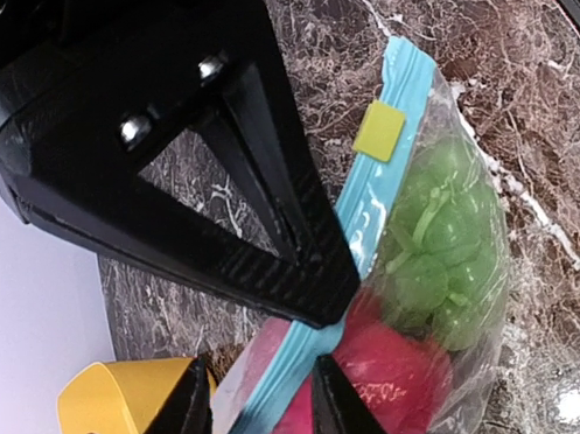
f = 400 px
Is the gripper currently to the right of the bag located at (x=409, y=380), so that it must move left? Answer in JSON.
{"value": false}
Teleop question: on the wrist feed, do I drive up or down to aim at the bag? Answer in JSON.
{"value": "down"}
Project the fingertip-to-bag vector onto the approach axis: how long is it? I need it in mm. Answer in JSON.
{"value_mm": 6}
